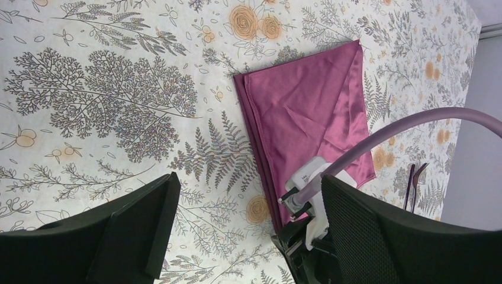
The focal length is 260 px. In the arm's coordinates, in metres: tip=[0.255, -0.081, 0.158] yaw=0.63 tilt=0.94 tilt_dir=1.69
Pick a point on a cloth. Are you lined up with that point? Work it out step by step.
Cloth: at (302, 99)
Spot straight below the gripper: (172, 151)
Offset right in the picture ≈ 0.180 m
Offset up in the picture ≈ 0.063 m
Picture right, in the arm's axes = (cos(yaw), sin(yaw)) = (cos(0.63), sin(0.63)) = (0.808, 0.589)
Picture up, in the arm's axes = (-sin(yaw), cos(yaw)) = (-0.589, 0.808)
Move = offset right * picture right + offset up * picture up = 0.180 * (0.808, 0.589) + 0.063 * (-0.589, 0.808) = (0.108, 0.157) m
Goal = tip + move = (0.255, -0.081) + (0.108, 0.157) = (0.363, 0.076) m
Distance to move = sqrt(0.108^2 + 0.157^2) = 0.191 m
Lined up (within 0.02 m)? 0.191 >= 0.02, so no
